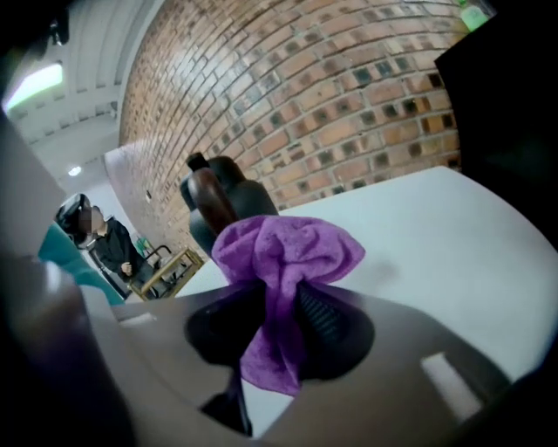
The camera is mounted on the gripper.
Prompt: How far off is the spot at (200, 272) from the crumpled purple cloth at pixel (288, 248)? (Unit: cm) Answer in a sentence.
Response: The distance of the crumpled purple cloth at pixel (288, 248) from the spot at (200, 272) is about 43.3 centimeters.

Prompt: hey which is further back, the crumpled purple cloth at pixel (288, 248) or the spot at (200, 272)
Answer in a sentence.
Response: Between the crumpled purple cloth at pixel (288, 248) and the spot at (200, 272), the one lying at greater depth is the spot at (200, 272).

Prompt: the spot at (242, 102) vs the spot at (277, 294), which is further away
Answer in a sentence.
Response: Of the spot at (242, 102) and the spot at (277, 294), the one with the larger depth is the spot at (242, 102).

Prompt: Of the two, the spot at (227, 160) and the spot at (271, 289), which is closest to the camera? Answer in a sentence.
Response: Checking the spot at (227, 160) against the spot at (271, 289), the one with less depth is the spot at (271, 289).

Prompt: How far away from the viewer does the spot at (215, 194) sit? (Unit: cm) Answer in a sentence.
Response: The spot at (215, 194) is at a depth of 10.4 centimeters.

Prompt: Can you tell how far the spot at (340, 207) is from the camera? (Unit: cm) Answer in a sentence.
Response: Seen from the camera, the spot at (340, 207) lies at a depth of 34.6 centimeters.

